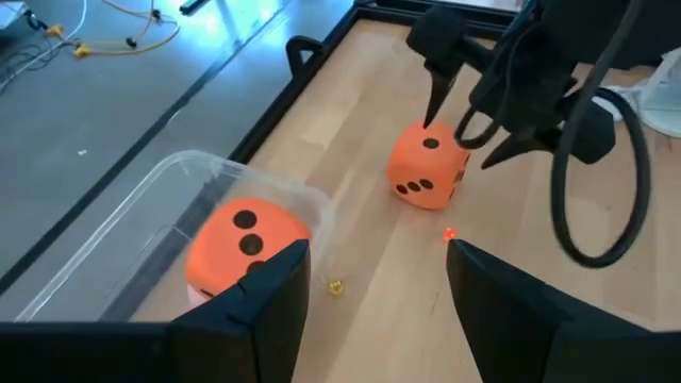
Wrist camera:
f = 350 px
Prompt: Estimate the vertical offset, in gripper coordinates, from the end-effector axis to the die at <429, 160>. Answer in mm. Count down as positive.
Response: 39

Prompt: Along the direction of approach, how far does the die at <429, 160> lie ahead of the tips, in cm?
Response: 28.0

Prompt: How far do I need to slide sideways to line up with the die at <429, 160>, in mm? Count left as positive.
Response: -85

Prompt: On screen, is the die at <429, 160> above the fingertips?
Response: yes

